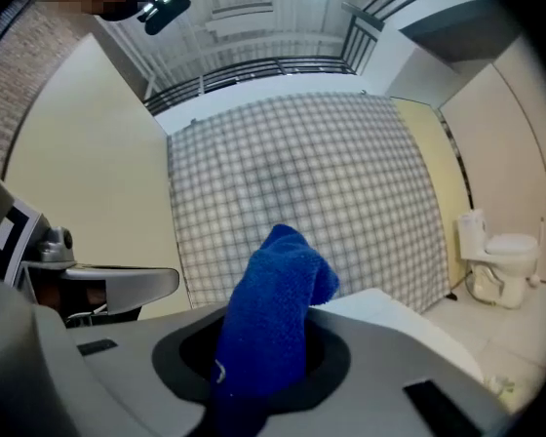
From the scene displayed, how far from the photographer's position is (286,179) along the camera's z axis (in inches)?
31.42

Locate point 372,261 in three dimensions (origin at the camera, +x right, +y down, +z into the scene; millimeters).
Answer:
(586, 244, 762)

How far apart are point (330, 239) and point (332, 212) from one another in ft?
0.488

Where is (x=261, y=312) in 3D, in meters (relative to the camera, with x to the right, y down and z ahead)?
(-0.005, 0.047, 0.065)

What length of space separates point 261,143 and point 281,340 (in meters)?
0.908

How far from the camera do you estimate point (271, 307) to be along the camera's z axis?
0.067 meters

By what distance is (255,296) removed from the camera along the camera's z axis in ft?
0.232

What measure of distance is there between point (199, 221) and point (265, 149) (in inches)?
22.22

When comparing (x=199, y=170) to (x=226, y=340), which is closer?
(x=226, y=340)

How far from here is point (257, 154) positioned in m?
0.809

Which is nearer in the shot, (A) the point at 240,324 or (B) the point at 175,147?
(A) the point at 240,324

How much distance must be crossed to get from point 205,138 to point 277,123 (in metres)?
0.463

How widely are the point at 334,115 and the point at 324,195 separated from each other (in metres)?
0.571

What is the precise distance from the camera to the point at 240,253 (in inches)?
29.85

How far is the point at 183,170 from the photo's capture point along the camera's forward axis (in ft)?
2.614

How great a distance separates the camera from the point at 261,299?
6.9 centimetres

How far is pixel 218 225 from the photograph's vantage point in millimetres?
769

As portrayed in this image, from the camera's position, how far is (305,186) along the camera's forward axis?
79.6 centimetres

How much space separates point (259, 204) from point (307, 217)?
264 millimetres

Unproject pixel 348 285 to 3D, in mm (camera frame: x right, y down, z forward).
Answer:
(434, 371, 750)
